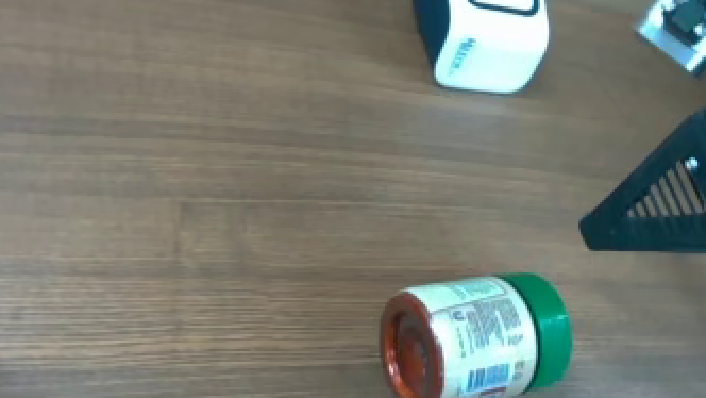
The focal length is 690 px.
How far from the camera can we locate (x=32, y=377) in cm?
31.9

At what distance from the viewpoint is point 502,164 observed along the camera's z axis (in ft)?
1.683

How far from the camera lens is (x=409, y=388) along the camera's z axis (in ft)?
1.175

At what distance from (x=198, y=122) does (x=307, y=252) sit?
11.1 centimetres

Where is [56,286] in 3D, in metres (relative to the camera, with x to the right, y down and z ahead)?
(-0.147, 0.044, 0.349)

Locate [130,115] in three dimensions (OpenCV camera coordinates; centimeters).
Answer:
(-13.5, -5.0, 42.9)

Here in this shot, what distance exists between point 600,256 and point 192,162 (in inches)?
11.44

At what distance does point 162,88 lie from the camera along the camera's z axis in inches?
17.71

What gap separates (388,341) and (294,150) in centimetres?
15.0

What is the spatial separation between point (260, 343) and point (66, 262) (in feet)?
0.350

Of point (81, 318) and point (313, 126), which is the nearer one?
point (81, 318)

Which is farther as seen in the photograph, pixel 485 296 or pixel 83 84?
pixel 83 84

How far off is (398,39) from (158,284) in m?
0.296

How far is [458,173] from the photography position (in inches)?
19.33

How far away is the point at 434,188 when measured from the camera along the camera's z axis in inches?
18.67

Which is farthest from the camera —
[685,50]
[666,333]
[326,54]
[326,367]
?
[326,54]

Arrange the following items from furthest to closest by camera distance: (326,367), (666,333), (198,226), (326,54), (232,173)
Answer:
(326,54), (666,333), (232,173), (198,226), (326,367)

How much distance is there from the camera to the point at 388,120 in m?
0.500

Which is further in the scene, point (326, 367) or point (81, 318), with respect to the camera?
point (326, 367)

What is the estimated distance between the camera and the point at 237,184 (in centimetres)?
42.3

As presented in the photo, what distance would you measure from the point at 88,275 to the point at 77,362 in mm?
48

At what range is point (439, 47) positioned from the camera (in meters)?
0.526

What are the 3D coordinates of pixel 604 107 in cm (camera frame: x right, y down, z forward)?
(22.3, -8.1, 60.2)
